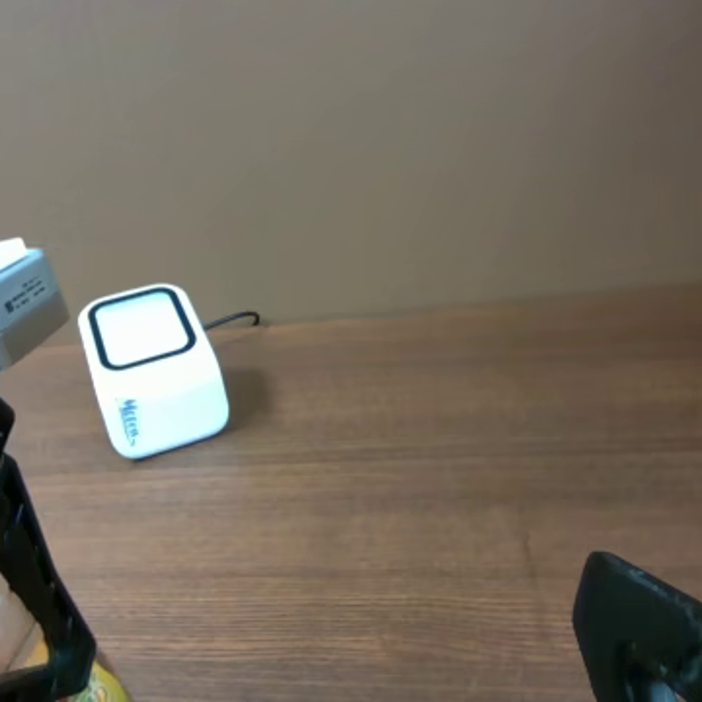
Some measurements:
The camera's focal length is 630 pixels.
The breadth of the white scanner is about 9.0 cm.
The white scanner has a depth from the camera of 45.2 cm.
